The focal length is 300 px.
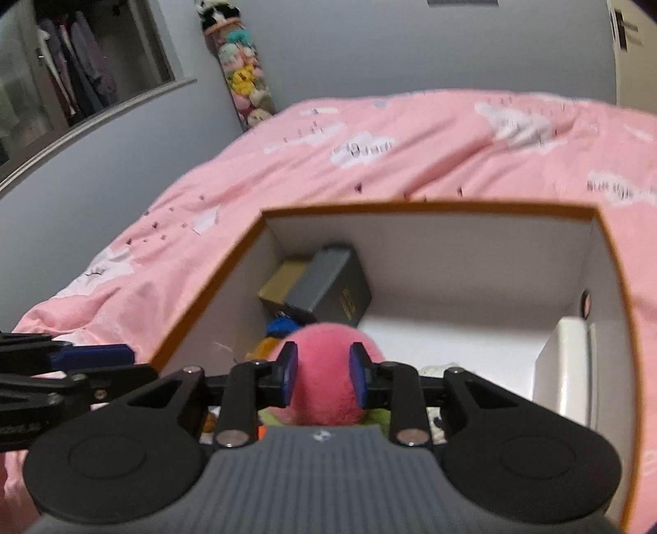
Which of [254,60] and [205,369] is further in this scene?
[254,60]

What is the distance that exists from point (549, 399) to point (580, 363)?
31 mm

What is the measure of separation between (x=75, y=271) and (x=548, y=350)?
1595 mm

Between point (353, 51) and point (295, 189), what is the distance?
1.70m

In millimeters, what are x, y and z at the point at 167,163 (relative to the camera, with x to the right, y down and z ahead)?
(-896, -648, 1528)

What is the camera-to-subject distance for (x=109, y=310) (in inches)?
12.14

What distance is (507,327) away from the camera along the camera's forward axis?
23.8 centimetres

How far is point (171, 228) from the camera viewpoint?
553 mm

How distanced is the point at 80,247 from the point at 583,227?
5.315 ft

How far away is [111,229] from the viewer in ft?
4.10

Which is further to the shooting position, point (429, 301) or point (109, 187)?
point (109, 187)

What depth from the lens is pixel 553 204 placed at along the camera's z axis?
0.531 ft

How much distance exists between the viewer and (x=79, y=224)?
108.5 cm

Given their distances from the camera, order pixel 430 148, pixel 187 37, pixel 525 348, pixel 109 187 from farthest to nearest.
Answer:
pixel 187 37 → pixel 109 187 → pixel 430 148 → pixel 525 348

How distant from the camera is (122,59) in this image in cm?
157.7

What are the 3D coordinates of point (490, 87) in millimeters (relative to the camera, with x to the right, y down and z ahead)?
(1010, -1139, 1399)

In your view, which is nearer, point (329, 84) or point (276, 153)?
point (276, 153)

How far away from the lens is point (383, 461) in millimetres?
48

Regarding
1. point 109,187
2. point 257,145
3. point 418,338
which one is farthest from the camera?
point 109,187

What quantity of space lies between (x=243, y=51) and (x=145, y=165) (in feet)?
3.39

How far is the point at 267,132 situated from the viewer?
0.90m

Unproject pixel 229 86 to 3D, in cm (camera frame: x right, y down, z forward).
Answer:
(-67.2, -135.9, 183.6)

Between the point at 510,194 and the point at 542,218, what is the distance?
265 millimetres
